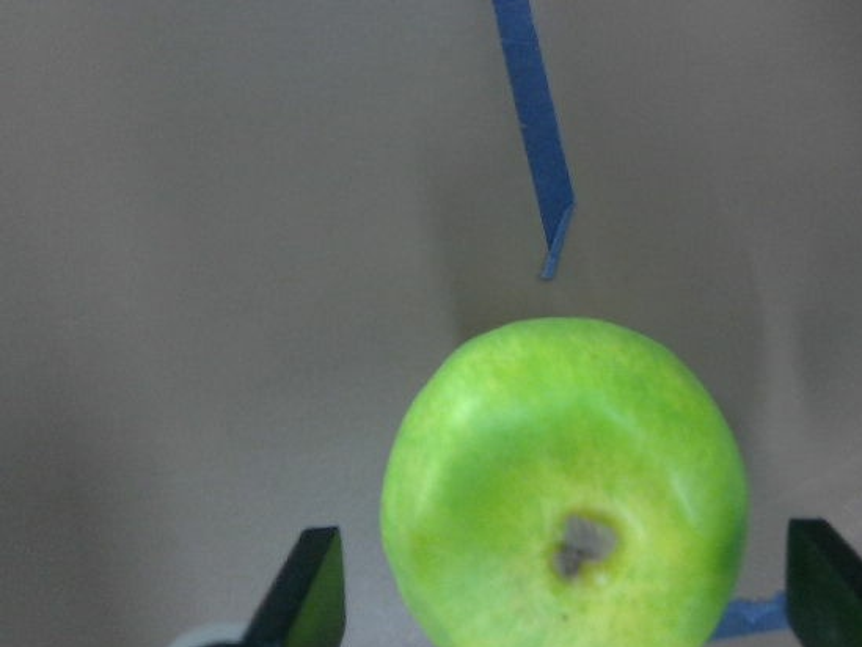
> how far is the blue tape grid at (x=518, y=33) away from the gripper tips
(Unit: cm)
13.0cm
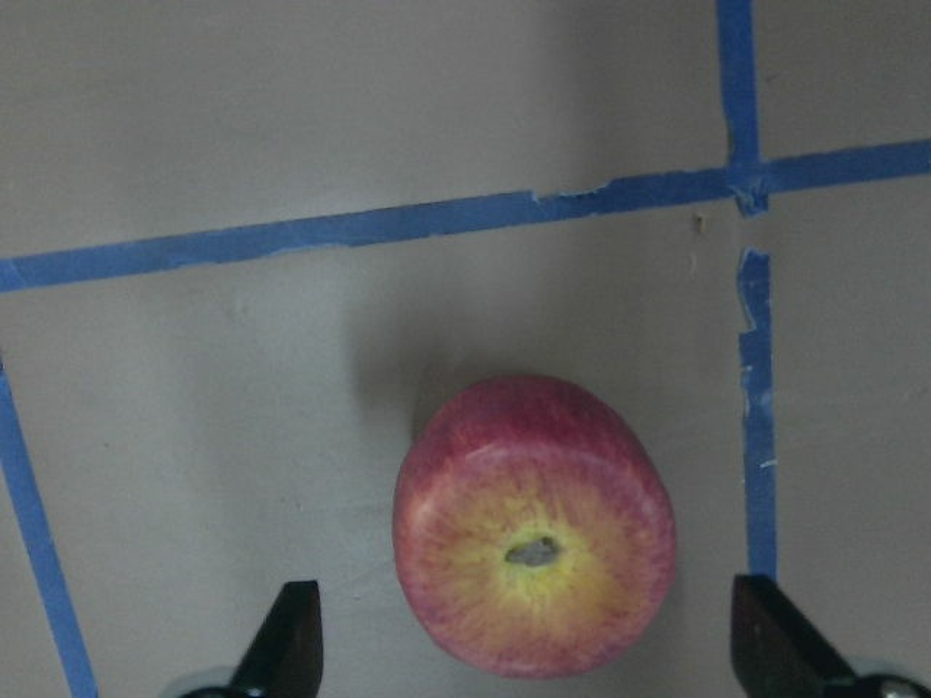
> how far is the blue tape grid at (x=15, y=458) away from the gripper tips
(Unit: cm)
17.2cm
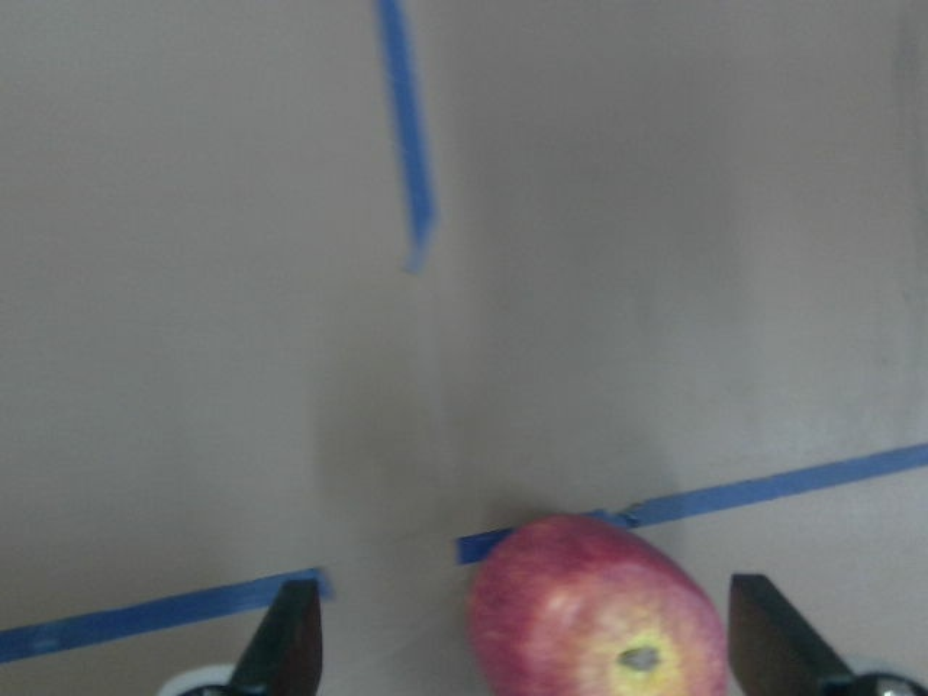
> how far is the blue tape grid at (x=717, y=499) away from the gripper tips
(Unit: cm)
14.0cm
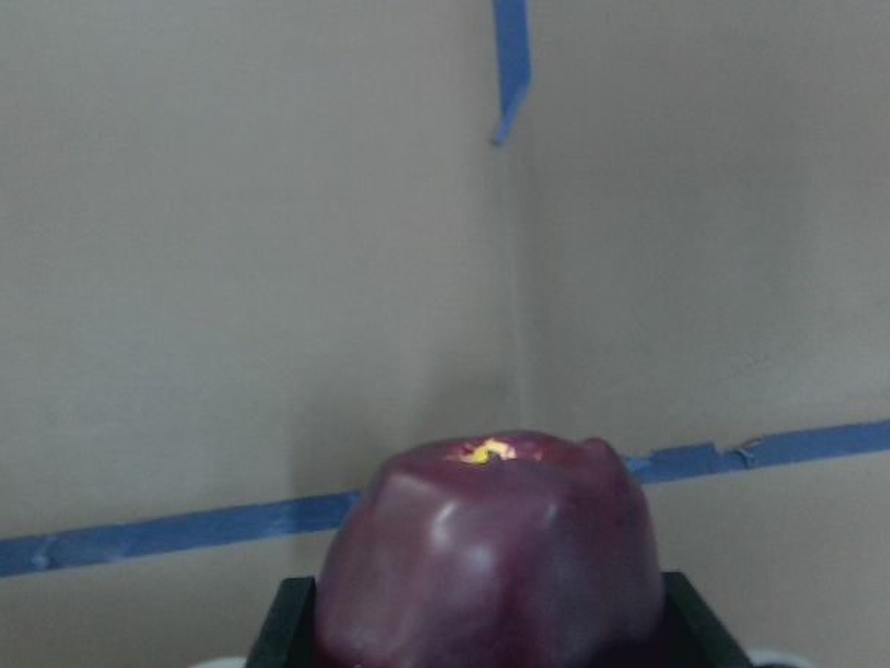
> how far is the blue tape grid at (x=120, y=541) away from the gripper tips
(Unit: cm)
9.9cm
